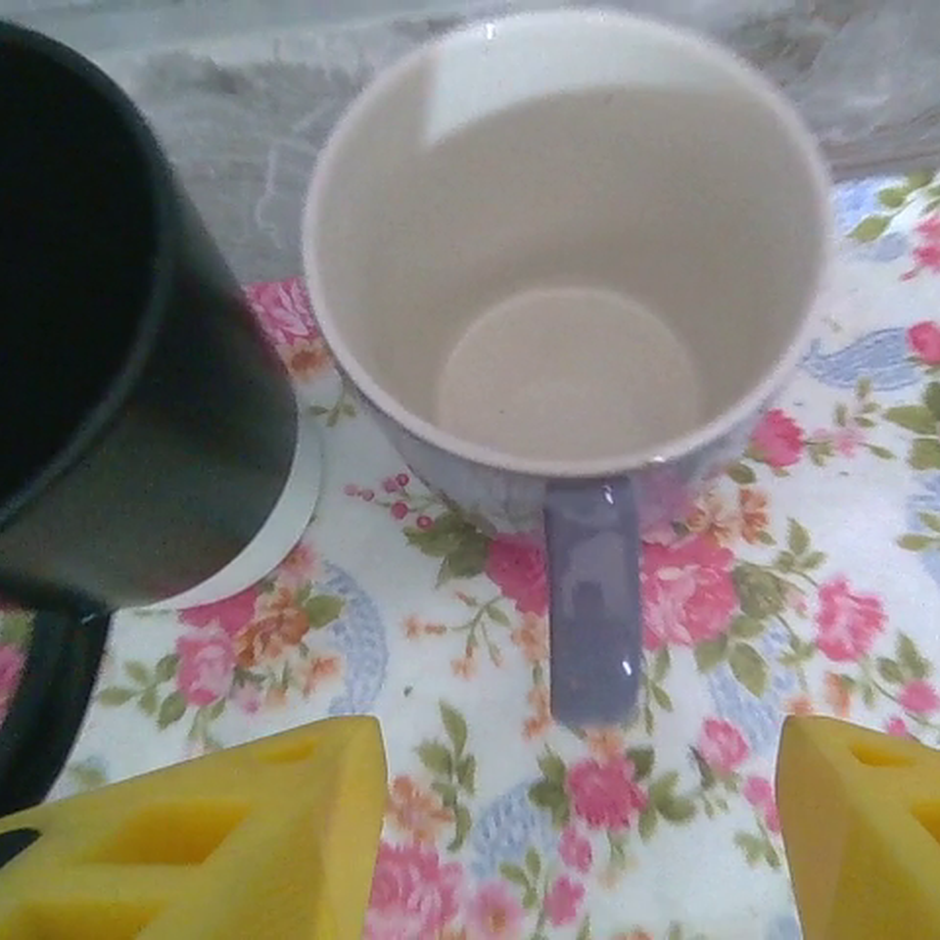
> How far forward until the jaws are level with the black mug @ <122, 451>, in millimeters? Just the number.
25
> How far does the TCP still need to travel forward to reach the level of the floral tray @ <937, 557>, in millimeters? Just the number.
100
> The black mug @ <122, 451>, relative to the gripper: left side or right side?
left
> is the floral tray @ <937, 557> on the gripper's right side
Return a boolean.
true
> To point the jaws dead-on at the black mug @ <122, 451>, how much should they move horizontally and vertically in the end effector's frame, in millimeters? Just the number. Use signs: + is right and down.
(-62, -30)
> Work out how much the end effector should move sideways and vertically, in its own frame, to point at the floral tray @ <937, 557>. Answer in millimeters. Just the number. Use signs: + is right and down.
(92, 33)
